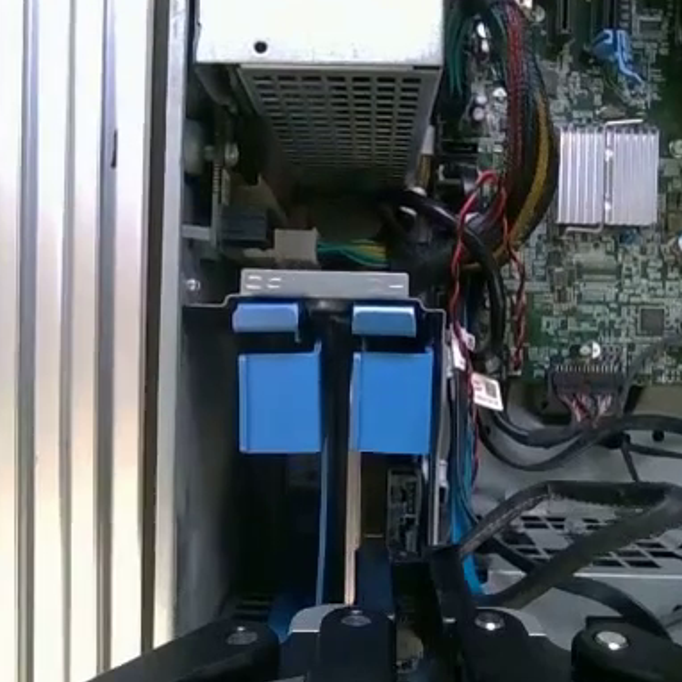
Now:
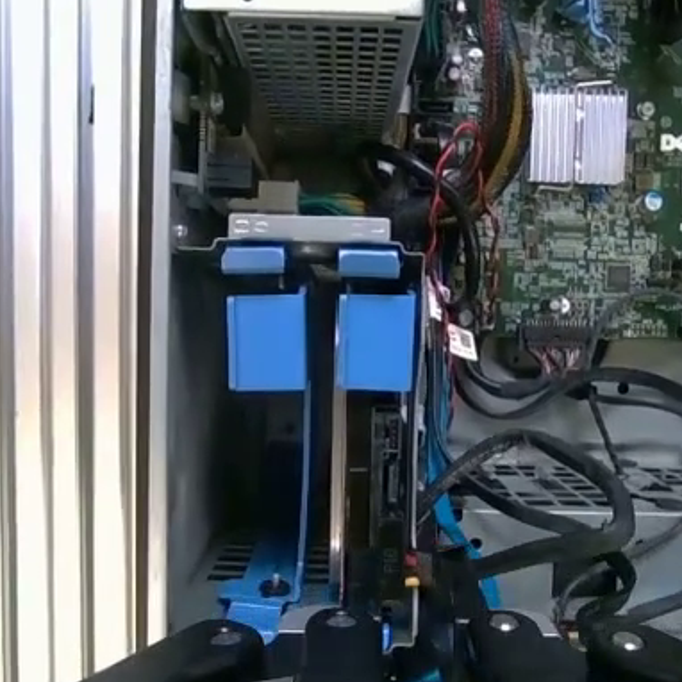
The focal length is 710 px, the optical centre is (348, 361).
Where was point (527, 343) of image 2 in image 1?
[556, 390]
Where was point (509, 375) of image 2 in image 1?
[538, 422]
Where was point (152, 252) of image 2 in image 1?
[161, 310]
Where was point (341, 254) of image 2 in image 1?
[356, 311]
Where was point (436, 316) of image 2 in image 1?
[460, 366]
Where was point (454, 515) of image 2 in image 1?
[478, 575]
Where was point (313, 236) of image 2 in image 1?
[328, 292]
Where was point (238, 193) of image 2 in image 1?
[253, 244]
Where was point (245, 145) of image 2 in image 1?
[261, 194]
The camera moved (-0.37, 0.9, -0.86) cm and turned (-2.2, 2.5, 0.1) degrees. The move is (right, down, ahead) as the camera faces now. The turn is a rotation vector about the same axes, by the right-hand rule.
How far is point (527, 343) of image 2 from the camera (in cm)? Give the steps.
Same point in image 1: (556, 390)
Lens distortion: small
Without the rotation = (556, 390) rotated by (2.2, -2.5, -0.1) degrees = (523, 362)
Disparity in y = 362 - 343 = 19 px
Pixels from centre = 362 - 361 = 1 px
Depth = (focal length * move down - pixels from centre * move ahead) / disparity = (710 * 0.9 - 1 * (-0.86)) / 19 = (639 - (-0.86)) / 19 = 639.86 / 19 = 33.7 cm
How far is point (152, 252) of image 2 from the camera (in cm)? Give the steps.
Same point in image 1: (161, 310)
Lens distortion: small
Without the rotation = (161, 310) rotated by (2.2, -2.5, -0.1) degrees = (127, 282)
Disparity in y = 282 - 252 = 30 px
Pixels from centre = 282 - 361 = -79 px
Depth = (focal length * move down - pixels from centre * move ahead) / disparity = (710 * 0.9 - (-79) * (-0.86)) / 30 = (639 - 67.94) / 30 = 571.06 / 30 = 19.0 cm
